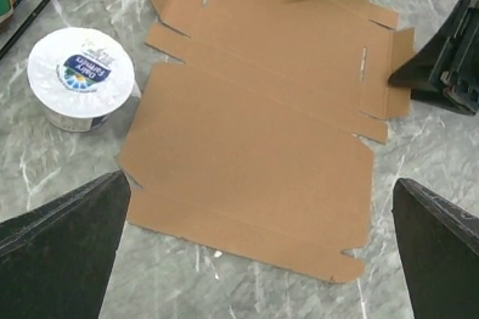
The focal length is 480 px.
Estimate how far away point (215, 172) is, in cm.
43.2
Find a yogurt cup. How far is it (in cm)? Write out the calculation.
Location: (79, 68)
Edges: (57, 31), (105, 118)
Size in the image = sqrt((105 - 57)^2 + (118 - 31)^2) = 99 px
Real size: about 7.6 cm
Distance from the camera = focal length * real size / size in the image = 480 * 7.6 / 99 = 36.8 cm
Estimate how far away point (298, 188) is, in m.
0.464
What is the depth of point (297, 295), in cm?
42.4
